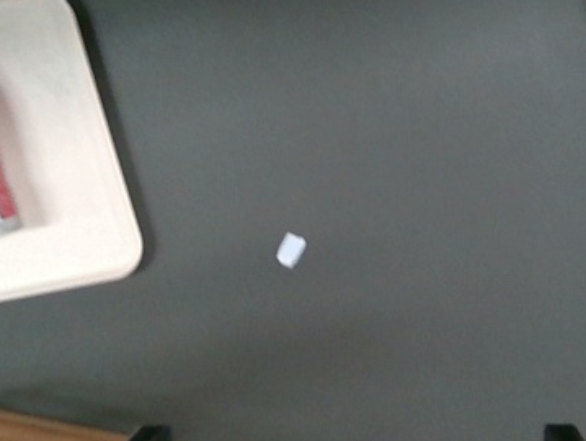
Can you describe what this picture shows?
A small white block lies on a dark grey surface, with part of a pale tray holding a red and silvery item at the left and a brown edge at the bottom left.
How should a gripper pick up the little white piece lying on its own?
Center the jaws over it and close them gently across its narrower sides.
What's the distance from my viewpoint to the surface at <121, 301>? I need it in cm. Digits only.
62.9
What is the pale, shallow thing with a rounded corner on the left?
A tray
